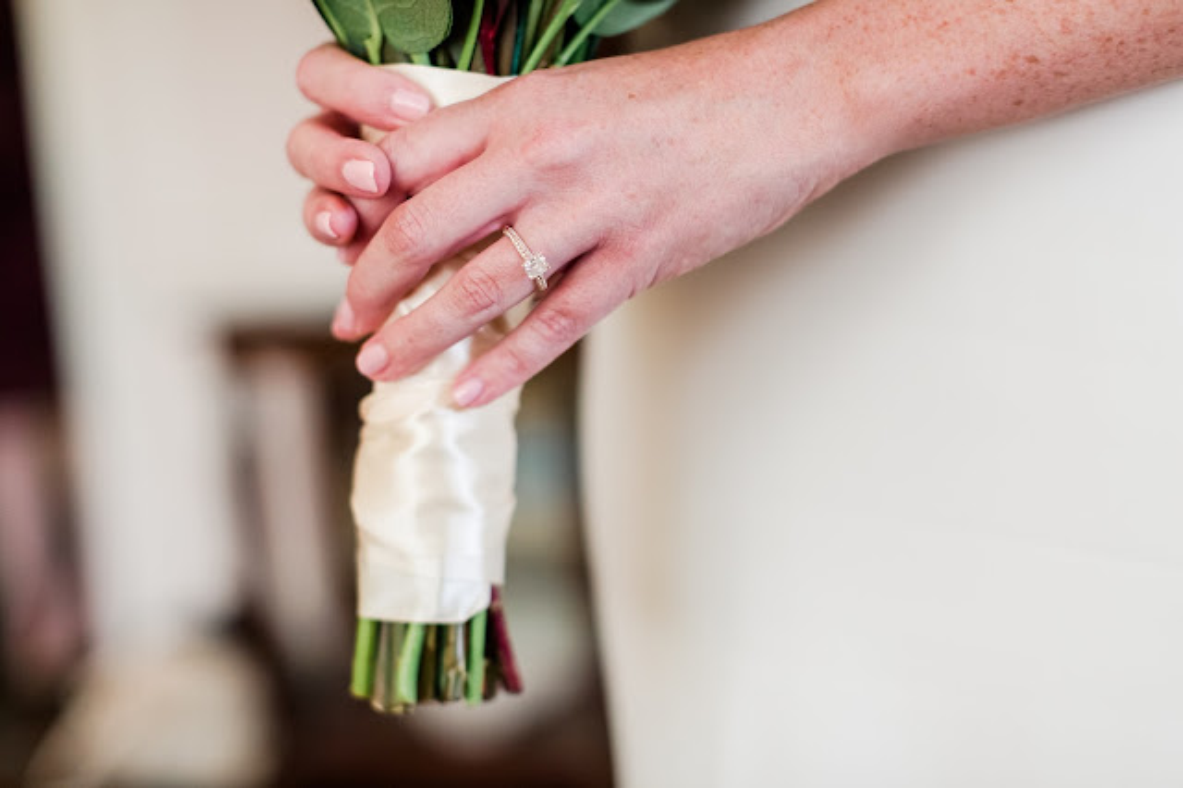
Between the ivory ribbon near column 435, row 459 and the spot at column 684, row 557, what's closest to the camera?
The ivory ribbon near column 435, row 459
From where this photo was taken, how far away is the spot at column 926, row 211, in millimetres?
427 millimetres
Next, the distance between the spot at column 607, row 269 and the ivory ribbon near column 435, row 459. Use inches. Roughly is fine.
3 inches
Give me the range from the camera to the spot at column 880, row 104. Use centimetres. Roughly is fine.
39 centimetres
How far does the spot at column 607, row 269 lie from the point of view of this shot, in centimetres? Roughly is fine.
40 centimetres
